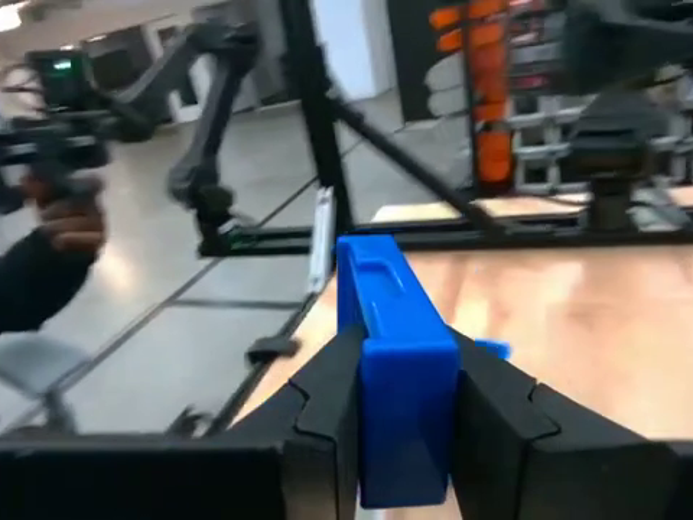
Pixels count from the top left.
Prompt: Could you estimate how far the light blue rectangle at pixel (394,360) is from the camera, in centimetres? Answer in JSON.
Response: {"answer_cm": 7.6}

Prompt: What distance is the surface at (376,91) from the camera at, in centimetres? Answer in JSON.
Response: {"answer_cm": 512.4}

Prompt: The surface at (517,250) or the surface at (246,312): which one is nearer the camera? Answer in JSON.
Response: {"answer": "surface at (517,250)"}

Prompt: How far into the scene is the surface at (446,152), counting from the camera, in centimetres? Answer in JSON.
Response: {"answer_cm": 271.6}

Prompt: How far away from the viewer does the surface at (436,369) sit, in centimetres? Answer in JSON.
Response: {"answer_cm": 7.8}

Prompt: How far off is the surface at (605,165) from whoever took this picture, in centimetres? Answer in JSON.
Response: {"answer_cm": 54.0}

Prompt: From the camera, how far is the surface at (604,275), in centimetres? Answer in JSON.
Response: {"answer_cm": 52.2}

